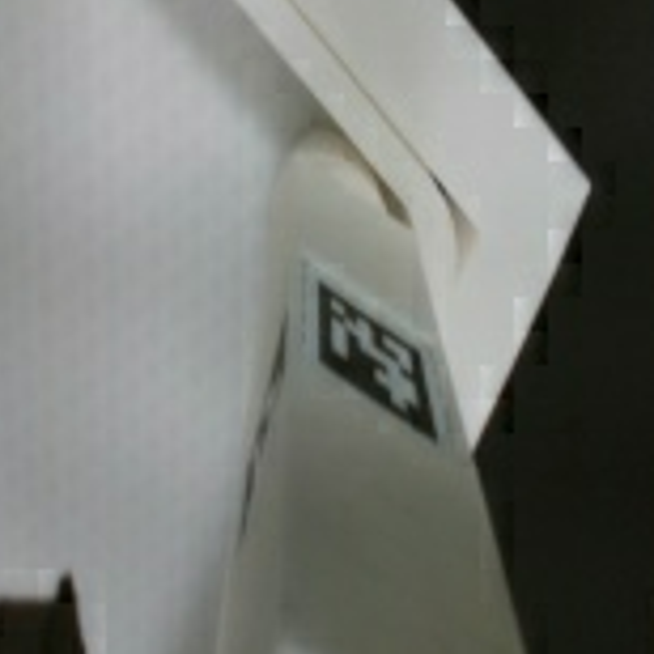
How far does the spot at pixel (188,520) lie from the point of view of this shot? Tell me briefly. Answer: About 20.6 cm.
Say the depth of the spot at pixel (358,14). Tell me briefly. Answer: Roughly 15.4 cm from the viewpoint.
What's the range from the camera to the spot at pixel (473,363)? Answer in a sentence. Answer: I'd estimate 17.3 cm.
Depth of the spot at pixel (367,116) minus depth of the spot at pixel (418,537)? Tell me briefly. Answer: Around 7.6 cm, I think.
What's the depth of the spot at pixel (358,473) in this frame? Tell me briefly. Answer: Looks like 8.7 cm.
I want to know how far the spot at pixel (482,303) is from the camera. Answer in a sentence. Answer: Its depth is about 17.0 cm.
